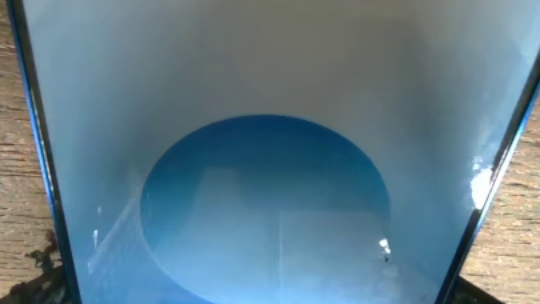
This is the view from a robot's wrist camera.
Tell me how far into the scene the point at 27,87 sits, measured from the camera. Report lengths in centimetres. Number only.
6.9
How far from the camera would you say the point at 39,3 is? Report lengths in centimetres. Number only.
6.2
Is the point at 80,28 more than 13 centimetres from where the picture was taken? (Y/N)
N
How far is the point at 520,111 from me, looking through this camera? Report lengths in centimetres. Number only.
6.9
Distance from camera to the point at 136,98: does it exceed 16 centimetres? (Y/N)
N
